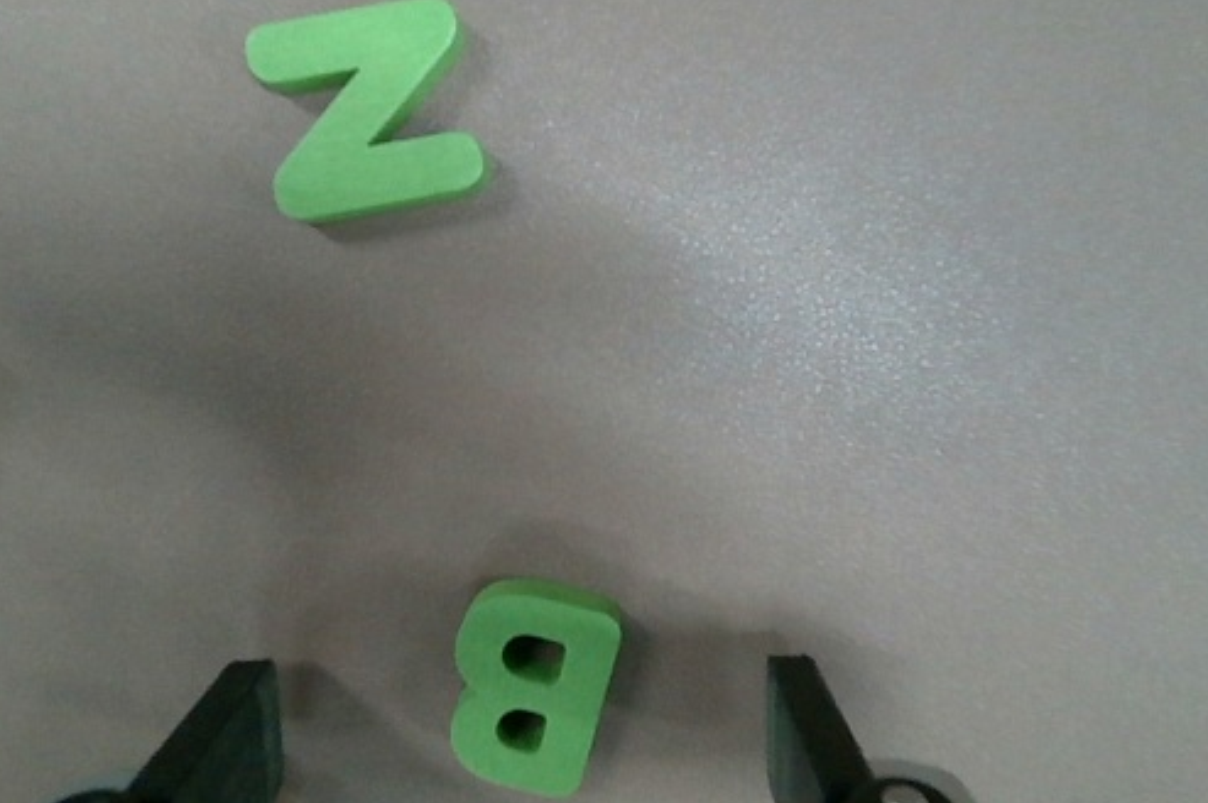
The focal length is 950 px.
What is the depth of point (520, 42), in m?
0.146
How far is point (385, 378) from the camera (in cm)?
14.9
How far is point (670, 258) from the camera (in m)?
0.149
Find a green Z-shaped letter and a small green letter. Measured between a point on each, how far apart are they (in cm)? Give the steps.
Green Z-shaped letter: pixel (388, 55), depth ≈ 13.8 cm
Small green letter: pixel (540, 642), depth ≈ 15.1 cm
Gap in the image plane ≈ 9.3 cm
Depth gap = 15.1 - 13.8 = 1.3 cm
Distance = sqrt(gap in the image plane^2 + depth gap^2) = sqrt(9.3^2 + 1.3^2) = 9.4 cm
